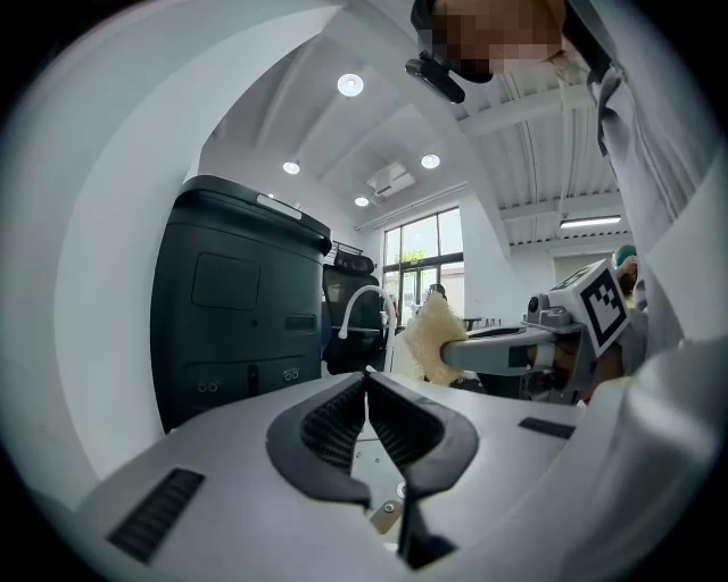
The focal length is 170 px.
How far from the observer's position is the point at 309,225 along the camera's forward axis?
1.537ft

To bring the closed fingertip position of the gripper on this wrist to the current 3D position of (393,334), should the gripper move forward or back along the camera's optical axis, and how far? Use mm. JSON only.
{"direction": "forward", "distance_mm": 301}

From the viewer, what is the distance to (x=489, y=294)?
390.0 cm

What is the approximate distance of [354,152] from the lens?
4493 mm

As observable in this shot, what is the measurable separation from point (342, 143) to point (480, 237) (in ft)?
15.991

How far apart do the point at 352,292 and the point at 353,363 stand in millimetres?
507

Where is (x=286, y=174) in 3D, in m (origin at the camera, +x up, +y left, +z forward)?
(3.971, 2.684, 4.937)

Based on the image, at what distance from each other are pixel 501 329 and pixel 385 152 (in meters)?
6.006

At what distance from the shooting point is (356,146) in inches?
167.04

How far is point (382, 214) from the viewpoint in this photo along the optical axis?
267.20 inches

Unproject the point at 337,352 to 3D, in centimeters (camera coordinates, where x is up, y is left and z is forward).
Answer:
(-29.6, 12.5, 76.4)

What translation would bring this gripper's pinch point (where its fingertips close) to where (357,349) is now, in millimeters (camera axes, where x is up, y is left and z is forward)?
(-246, 40, 713)

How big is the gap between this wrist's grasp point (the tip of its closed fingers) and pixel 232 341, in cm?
40.8

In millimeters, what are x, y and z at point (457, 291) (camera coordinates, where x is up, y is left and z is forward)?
(-64, -2969, 5033)

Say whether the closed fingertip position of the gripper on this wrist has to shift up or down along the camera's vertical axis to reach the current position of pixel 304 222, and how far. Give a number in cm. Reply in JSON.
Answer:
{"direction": "up", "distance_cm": 24.4}

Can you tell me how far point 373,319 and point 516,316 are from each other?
420.4cm

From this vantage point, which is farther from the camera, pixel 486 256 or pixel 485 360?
pixel 486 256

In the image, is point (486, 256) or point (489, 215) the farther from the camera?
point (486, 256)

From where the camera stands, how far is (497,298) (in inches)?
146.79

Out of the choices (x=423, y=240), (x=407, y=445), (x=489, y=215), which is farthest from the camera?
(x=423, y=240)

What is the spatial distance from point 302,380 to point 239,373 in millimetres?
201

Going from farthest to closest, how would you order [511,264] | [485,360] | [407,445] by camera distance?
[511,264] > [485,360] > [407,445]

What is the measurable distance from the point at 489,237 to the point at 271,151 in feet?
23.582

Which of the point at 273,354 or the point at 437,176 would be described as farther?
the point at 437,176

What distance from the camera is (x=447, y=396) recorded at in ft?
0.220

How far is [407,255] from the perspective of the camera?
22.417ft

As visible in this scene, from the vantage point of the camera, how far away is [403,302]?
22.349 feet
